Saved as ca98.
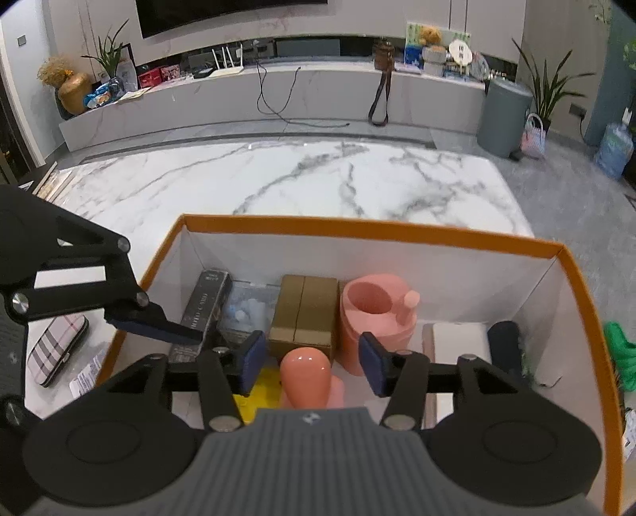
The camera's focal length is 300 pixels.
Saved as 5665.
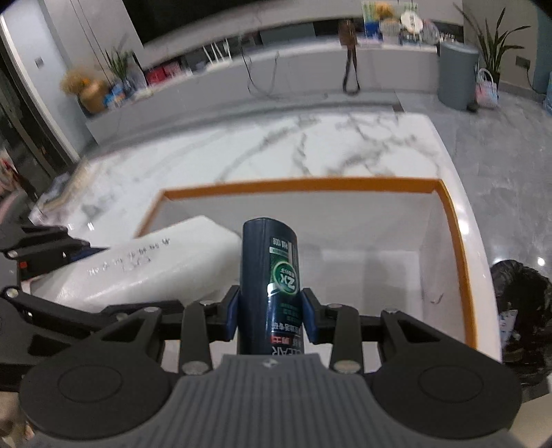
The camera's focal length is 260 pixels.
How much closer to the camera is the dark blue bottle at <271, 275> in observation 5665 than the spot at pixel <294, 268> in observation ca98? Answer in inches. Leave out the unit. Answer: 4.0
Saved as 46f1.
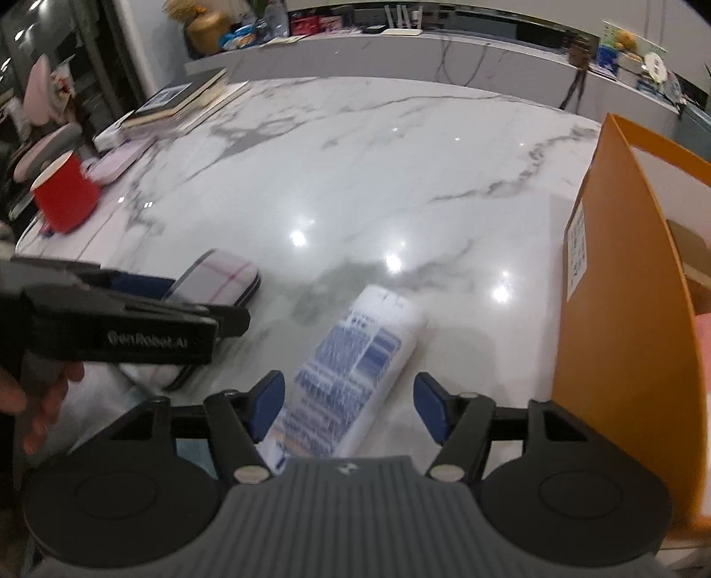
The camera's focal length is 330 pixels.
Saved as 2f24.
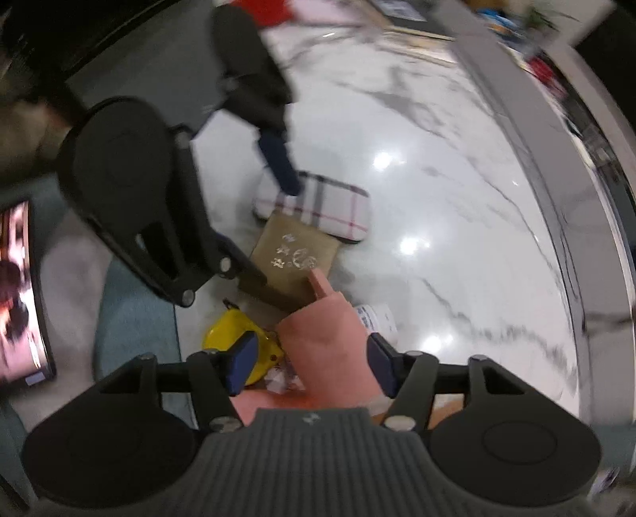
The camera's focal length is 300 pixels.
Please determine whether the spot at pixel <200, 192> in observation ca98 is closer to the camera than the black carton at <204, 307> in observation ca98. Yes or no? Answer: No
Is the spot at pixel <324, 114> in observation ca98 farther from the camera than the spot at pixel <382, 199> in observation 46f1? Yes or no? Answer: Yes
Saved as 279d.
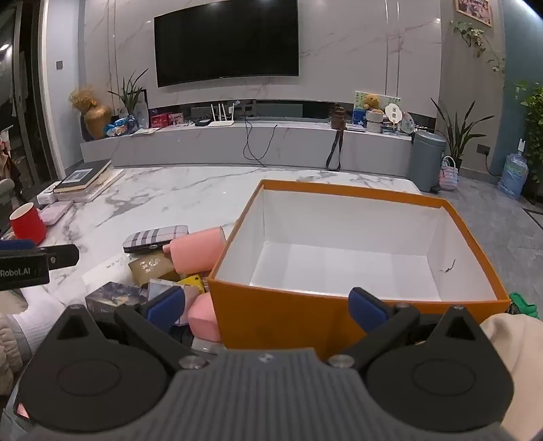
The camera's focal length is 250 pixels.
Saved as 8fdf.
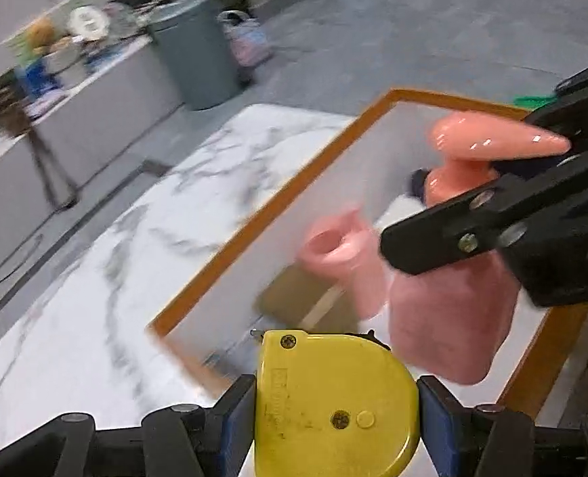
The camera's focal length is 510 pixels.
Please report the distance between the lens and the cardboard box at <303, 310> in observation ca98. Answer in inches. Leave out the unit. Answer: 8.3
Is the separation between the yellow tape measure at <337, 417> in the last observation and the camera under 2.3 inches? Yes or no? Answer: No
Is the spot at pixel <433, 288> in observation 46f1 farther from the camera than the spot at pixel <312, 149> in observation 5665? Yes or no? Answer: No
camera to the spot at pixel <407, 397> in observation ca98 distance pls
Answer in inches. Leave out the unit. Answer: 2.7
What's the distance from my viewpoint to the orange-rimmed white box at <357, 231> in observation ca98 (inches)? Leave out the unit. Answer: 7.6
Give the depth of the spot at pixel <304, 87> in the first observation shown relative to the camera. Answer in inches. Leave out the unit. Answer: 55.6
